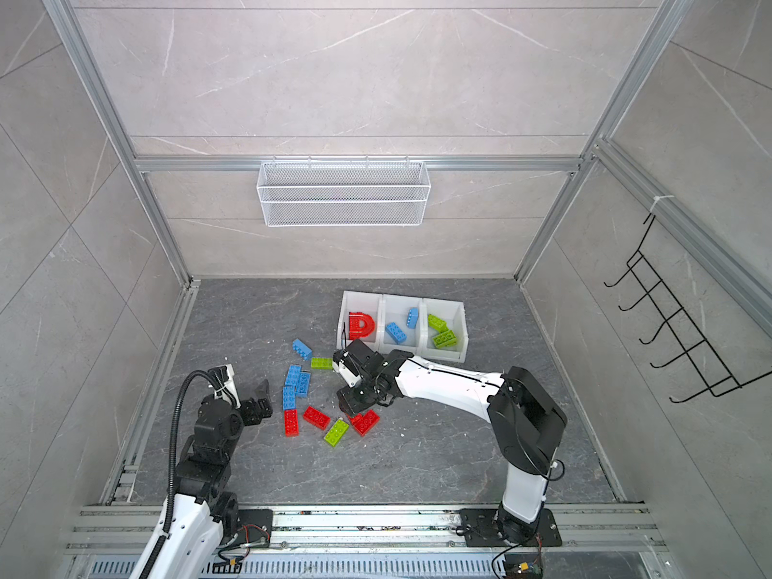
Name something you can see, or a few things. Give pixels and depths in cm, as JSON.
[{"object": "blue lego brick", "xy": [304, 351], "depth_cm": 101.1}, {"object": "red lego brick upright", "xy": [291, 418], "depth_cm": 89.4}, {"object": "black corrugated cable hose", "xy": [202, 373], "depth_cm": 62.3}, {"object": "blue lego brick", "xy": [289, 391], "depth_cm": 93.9}, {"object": "red lego brick small", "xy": [318, 419], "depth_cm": 89.1}]
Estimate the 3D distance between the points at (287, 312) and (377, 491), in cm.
58.3
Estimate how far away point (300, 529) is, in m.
0.765
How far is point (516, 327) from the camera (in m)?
1.107
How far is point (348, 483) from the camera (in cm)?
81.3
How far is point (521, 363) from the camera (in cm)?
102.3
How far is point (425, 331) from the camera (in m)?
0.997
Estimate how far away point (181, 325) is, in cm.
112.8
